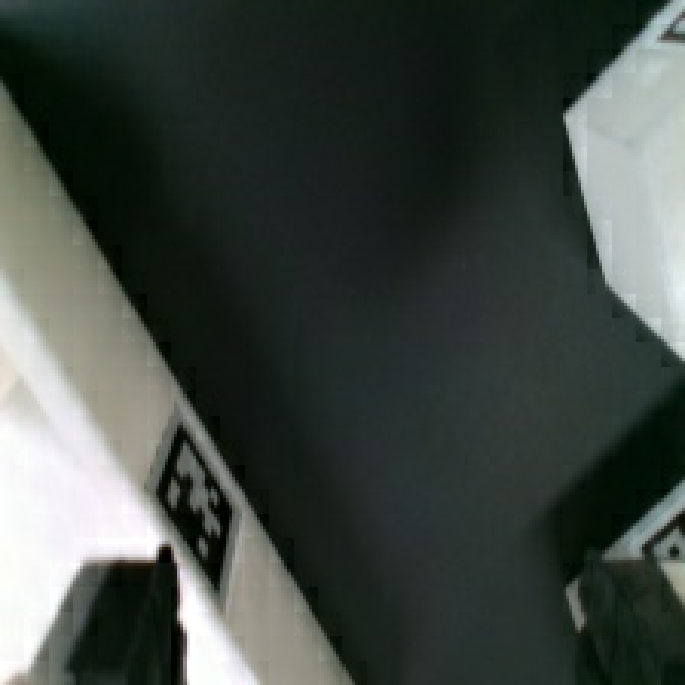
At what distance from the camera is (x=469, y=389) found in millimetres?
135

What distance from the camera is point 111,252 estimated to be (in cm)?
12.1

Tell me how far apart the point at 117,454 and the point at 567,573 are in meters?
0.13

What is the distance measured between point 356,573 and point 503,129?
0.08m

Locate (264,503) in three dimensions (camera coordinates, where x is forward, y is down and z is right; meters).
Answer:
(0.137, 0.027, -0.024)

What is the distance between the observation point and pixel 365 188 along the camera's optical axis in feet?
0.40

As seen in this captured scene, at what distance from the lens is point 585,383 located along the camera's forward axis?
0.448ft

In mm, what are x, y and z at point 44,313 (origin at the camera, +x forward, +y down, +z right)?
(98, -3, -61)

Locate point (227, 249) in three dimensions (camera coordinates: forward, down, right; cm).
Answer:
(12.2, -1.3, -3.0)

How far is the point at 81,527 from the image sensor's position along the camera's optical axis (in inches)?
5.32

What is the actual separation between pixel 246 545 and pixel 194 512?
18mm

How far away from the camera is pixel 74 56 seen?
4.40 inches

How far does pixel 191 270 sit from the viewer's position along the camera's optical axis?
0.12 metres

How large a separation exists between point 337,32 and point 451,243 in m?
0.04

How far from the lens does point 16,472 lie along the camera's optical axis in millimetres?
130

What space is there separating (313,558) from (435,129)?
0.08 metres

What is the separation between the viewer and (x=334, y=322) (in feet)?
0.42
